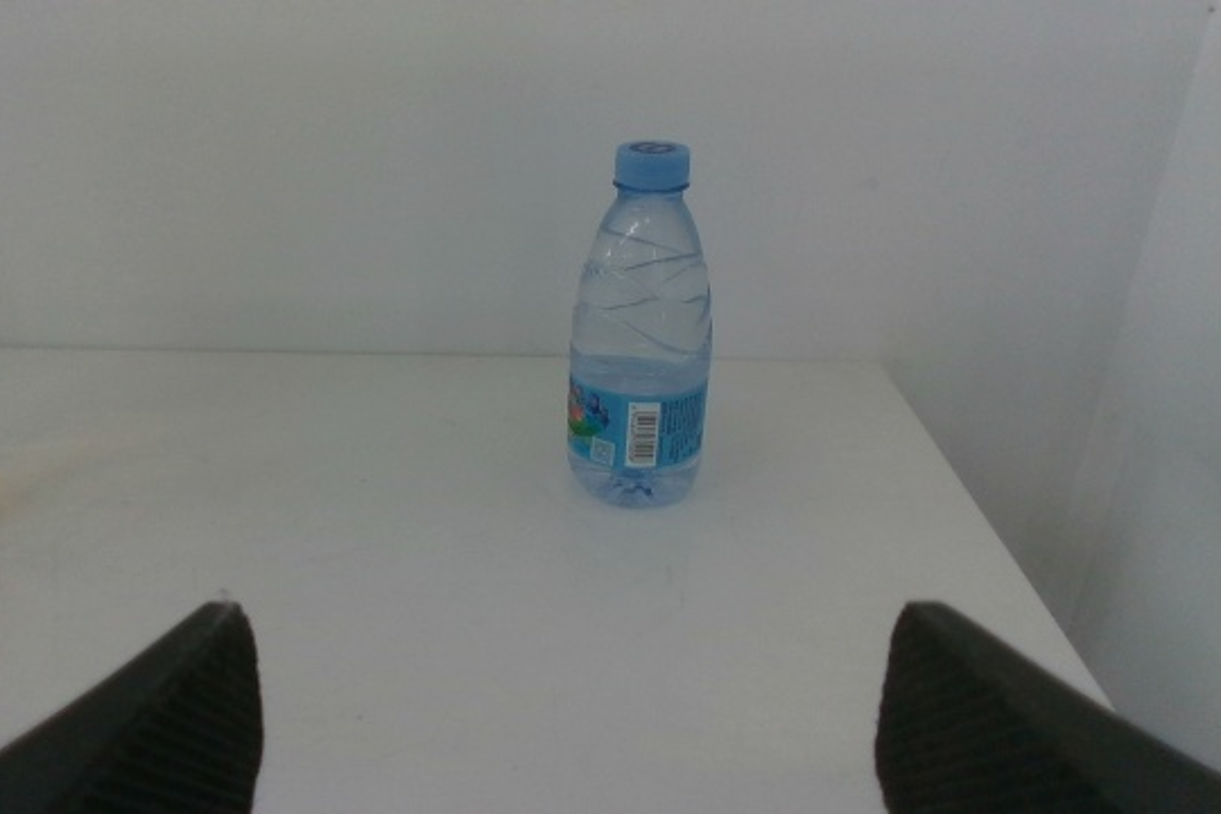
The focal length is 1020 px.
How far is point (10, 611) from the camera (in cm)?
41.2
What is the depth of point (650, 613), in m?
0.414
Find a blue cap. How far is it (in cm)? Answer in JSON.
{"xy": [650, 161], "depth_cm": 42.2}
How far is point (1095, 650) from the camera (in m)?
0.643
